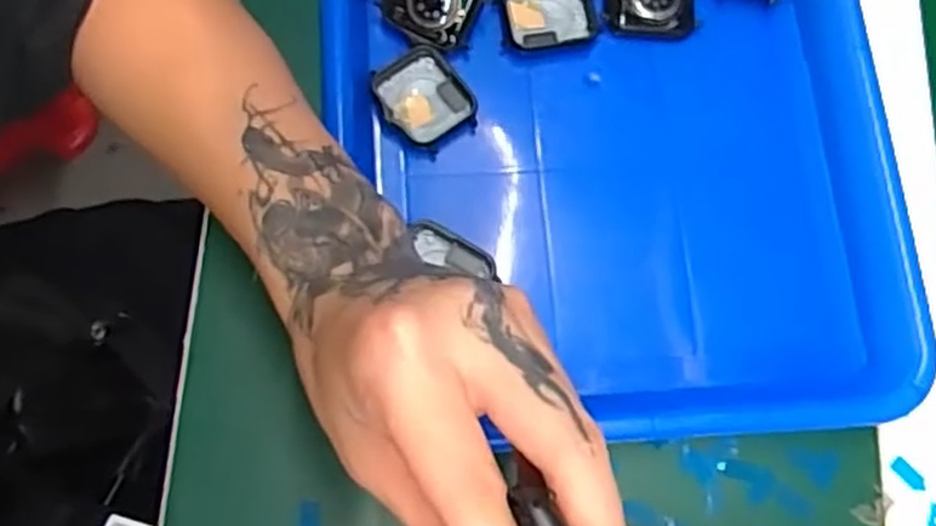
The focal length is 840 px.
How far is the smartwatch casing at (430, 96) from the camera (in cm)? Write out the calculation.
Edges: (397, 59), (447, 136)
Physical size: about 4.2 cm
Size in pixels = sqrt((447 - 397)^2 + (136 - 59)^2) = 92 px
Depth = focal length * physical size / size in pixels = 840 * 4.2 / 92 = 38.3 cm
